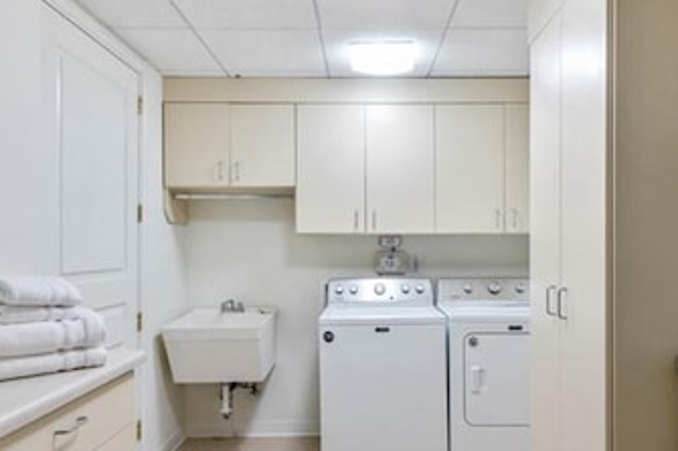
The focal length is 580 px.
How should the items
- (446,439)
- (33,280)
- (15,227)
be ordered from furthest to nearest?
(446,439) > (15,227) > (33,280)

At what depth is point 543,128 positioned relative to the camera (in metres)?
2.03

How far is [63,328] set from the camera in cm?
144

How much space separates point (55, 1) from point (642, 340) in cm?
234

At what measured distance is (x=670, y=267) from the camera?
4.92 feet

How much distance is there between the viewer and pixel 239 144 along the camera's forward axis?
352 centimetres

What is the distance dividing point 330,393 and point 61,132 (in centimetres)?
174

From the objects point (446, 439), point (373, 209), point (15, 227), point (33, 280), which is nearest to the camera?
point (33, 280)

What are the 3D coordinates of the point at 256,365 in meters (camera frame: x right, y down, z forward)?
(-0.45, 0.77, 3.22)

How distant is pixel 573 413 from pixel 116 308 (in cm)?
211

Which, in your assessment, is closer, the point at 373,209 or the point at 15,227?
the point at 15,227

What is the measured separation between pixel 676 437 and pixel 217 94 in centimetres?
294

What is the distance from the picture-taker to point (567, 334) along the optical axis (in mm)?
1785

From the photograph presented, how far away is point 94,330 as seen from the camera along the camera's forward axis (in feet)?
4.95

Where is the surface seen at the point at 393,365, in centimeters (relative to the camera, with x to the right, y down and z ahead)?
(29, 72, 298)

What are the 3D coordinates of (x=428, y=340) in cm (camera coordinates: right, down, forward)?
(47, 60, 299)

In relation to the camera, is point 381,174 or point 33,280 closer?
point 33,280

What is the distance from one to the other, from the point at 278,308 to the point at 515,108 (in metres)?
1.96

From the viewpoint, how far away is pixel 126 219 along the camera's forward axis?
118 inches

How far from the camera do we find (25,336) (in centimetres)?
136

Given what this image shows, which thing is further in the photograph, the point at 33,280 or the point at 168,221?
the point at 168,221

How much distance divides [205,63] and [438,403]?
2.22 m

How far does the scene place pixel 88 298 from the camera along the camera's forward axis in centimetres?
258
